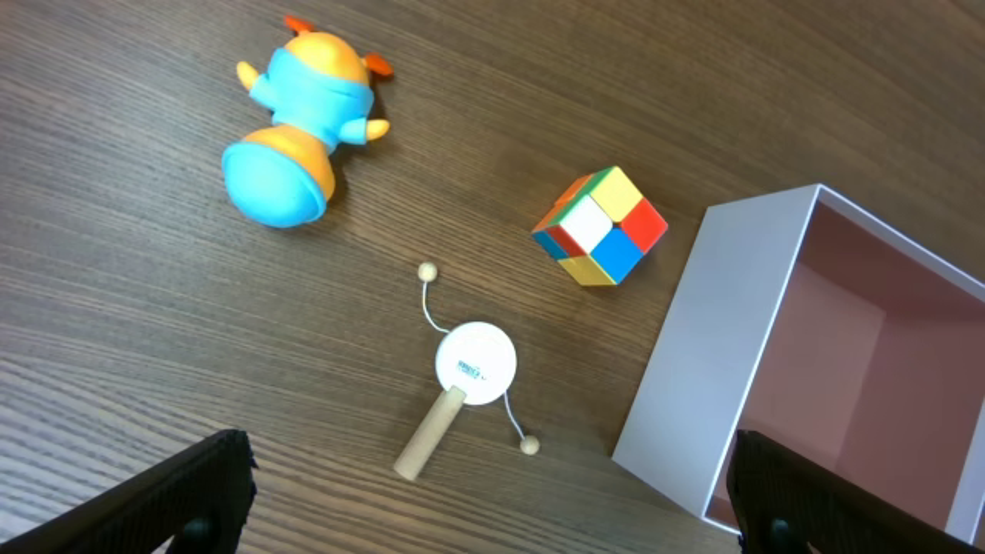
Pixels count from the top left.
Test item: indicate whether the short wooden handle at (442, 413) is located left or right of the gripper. left
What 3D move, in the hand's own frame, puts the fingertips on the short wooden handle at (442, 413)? 2.9 cm left / 12.8 cm down / 15.7 cm forward
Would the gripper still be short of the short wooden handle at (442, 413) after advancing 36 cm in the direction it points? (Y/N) N
